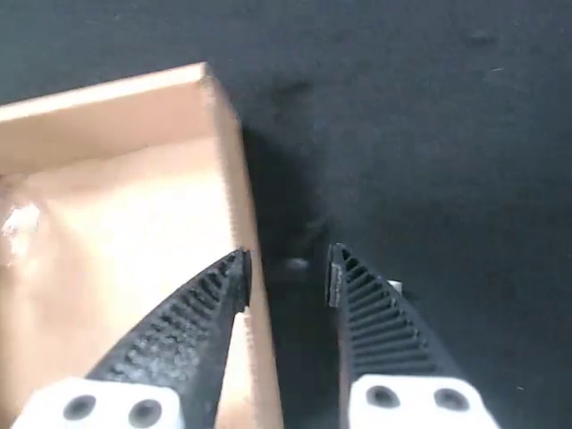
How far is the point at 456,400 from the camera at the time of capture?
0.078 m

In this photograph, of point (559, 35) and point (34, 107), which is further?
point (559, 35)

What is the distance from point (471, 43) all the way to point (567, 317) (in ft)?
0.419

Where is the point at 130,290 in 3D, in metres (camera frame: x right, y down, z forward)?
(-0.070, 0.038, 0.190)

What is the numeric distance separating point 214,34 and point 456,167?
0.137 m

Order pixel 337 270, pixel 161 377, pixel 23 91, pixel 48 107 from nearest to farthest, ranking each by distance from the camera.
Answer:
1. pixel 161 377
2. pixel 337 270
3. pixel 48 107
4. pixel 23 91

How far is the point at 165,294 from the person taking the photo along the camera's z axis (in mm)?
188

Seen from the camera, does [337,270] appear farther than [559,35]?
No

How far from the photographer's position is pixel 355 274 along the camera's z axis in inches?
4.73

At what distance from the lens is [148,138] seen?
192 millimetres

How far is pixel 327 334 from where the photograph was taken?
176 millimetres

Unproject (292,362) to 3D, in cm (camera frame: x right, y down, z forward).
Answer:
(0.5, 6.6, 17.5)

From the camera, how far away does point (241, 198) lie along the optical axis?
175 mm

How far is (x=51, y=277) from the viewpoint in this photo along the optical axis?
0.197m

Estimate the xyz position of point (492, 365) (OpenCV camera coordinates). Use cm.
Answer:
(8.7, 6.3, 16.6)

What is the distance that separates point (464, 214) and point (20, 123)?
18.8 centimetres

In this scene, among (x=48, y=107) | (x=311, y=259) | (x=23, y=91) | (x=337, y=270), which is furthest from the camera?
(x=23, y=91)

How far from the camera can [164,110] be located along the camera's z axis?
0.553 ft

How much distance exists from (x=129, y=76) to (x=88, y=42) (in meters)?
0.033

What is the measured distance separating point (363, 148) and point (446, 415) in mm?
133

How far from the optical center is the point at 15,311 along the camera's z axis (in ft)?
0.644

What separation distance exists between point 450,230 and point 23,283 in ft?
0.663

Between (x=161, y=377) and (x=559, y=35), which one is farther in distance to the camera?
(x=559, y=35)
